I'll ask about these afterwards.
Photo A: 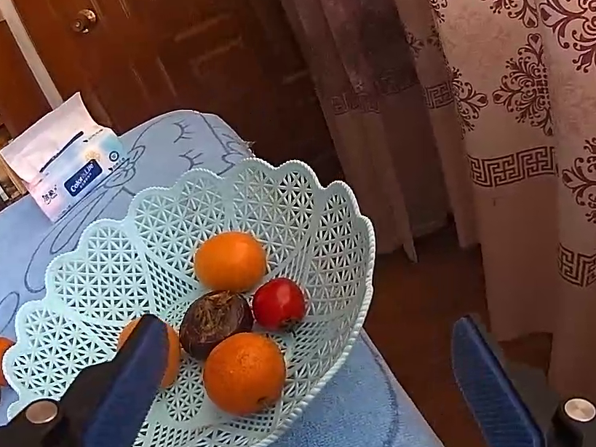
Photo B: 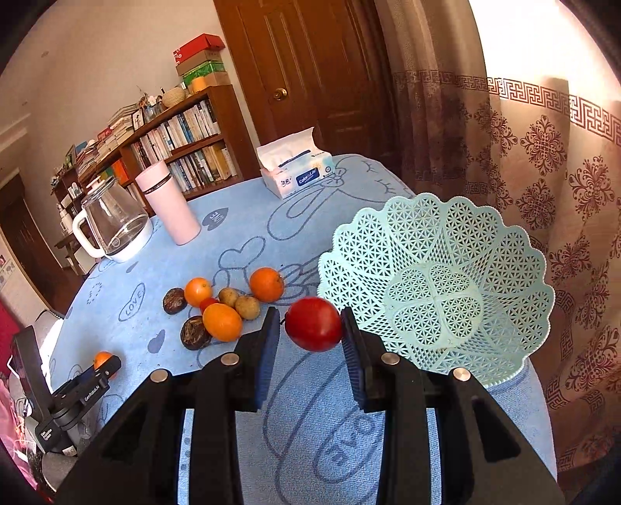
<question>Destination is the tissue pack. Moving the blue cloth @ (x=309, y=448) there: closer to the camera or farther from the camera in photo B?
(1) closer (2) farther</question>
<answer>2</answer>
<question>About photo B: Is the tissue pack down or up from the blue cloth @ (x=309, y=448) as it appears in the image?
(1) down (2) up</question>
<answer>2</answer>
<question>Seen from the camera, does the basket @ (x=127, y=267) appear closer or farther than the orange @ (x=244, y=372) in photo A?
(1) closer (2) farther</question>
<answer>2</answer>
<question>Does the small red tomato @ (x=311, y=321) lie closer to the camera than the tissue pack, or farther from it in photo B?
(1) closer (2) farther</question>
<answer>1</answer>
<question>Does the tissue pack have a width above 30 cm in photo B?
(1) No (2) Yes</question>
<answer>1</answer>
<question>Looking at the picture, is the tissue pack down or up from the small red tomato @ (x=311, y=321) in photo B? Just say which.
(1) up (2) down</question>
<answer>1</answer>
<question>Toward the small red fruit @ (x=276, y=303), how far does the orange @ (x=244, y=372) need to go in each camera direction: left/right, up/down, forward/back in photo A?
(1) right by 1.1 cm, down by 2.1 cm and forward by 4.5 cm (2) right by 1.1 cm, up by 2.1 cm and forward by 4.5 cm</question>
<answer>2</answer>
